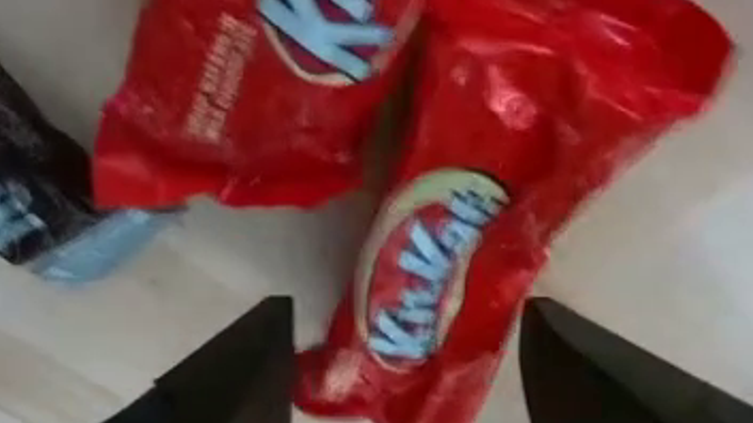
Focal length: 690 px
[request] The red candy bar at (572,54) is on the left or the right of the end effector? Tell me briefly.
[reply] Relative to the end effector, the red candy bar at (572,54) falls on the right.
